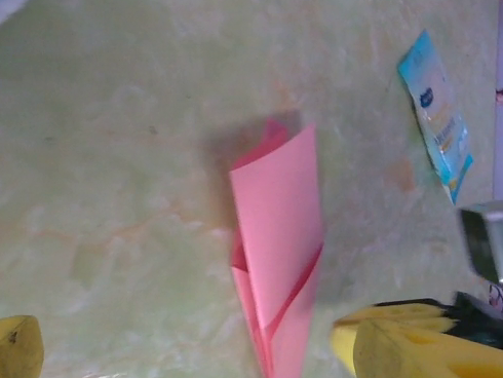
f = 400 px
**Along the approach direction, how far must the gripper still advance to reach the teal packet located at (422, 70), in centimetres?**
35.0 cm

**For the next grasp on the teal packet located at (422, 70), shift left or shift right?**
right

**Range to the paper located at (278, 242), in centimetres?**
24.5 cm

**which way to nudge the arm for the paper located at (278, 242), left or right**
right

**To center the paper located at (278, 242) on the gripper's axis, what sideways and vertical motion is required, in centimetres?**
right 4.8 cm; down 7.7 cm

